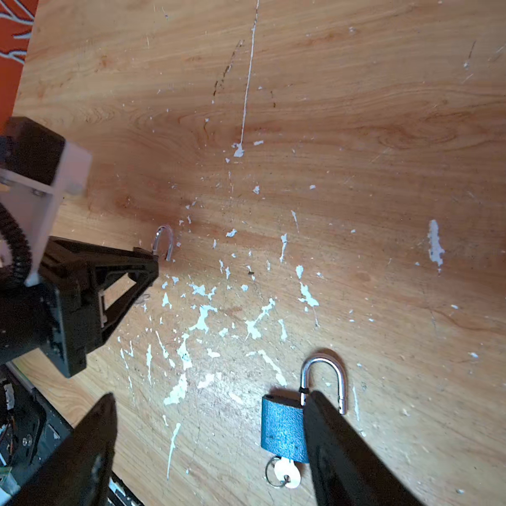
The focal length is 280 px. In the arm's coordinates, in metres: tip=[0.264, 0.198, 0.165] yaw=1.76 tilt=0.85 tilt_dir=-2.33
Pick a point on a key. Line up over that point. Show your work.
Key: at (286, 473)
Spot straight below the gripper: (318, 347)
Gap right in the picture ≈ -0.028 m
Gap up in the picture ≈ -0.085 m
Picture right, in the arm's axes = (cos(yaw), sin(yaw)) = (cos(1.76), sin(1.76)) = (-0.188, 0.982)
Picture up, in the arm's axes = (-sin(yaw), cos(yaw)) = (-0.982, -0.188)
Move = gap right * picture right + gap up * picture up = -0.028 * (-0.188, 0.982) + (-0.085) * (-0.982, -0.188) = (0.089, -0.012) m
Goal = tip + move = (0.264, 0.198) + (0.089, -0.012) = (0.353, 0.186) m
Length of the move = sqrt(0.089^2 + (-0.012)^2) = 0.090 m
Lined up already (within 0.02 m)? 0.090 >= 0.02, so no
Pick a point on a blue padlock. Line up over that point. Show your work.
Blue padlock: at (283, 427)
Spot straight below the gripper: (318, 347)
Gap right in the picture ≈ -0.025 m
Gap up in the picture ≈ -0.053 m
Picture right, in the arm's axes = (cos(yaw), sin(yaw)) = (cos(1.76), sin(1.76)) = (-0.188, 0.982)
Picture up, in the arm's axes = (-sin(yaw), cos(yaw)) = (-0.982, -0.188)
Move = gap right * picture right + gap up * picture up = -0.025 * (-0.188, 0.982) + (-0.053) * (-0.982, -0.188) = (0.057, -0.015) m
Goal = tip + move = (0.264, 0.198) + (0.057, -0.015) = (0.321, 0.183) m
Length of the move = sqrt(0.057^2 + (-0.015)^2) = 0.059 m
Lined up already (within 0.02 m)? 0.059 >= 0.02, so no
